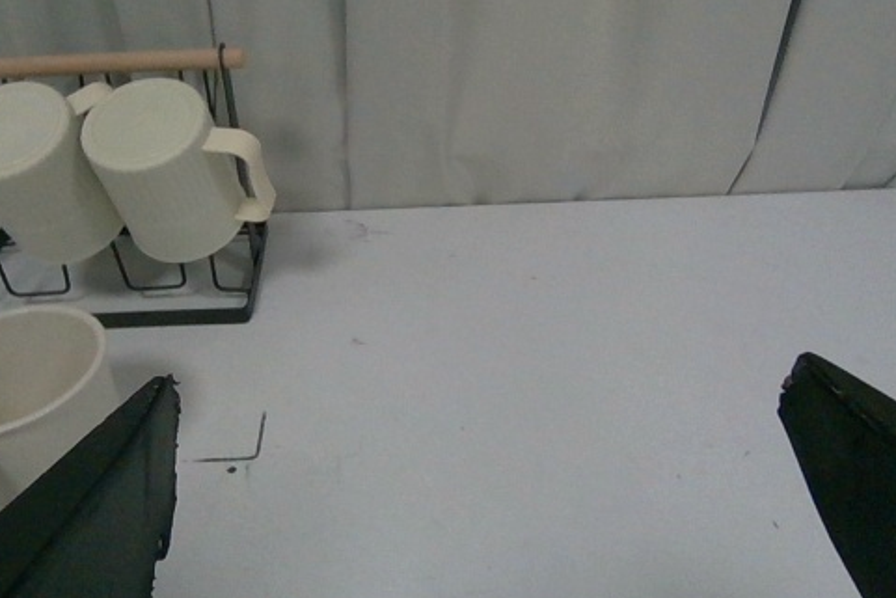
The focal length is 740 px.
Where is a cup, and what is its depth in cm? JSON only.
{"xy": [155, 149], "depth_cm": 42.5}
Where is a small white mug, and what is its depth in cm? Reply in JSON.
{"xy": [13, 386], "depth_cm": 41.1}
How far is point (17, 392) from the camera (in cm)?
41.5
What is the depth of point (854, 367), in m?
0.47
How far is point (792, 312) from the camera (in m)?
0.53
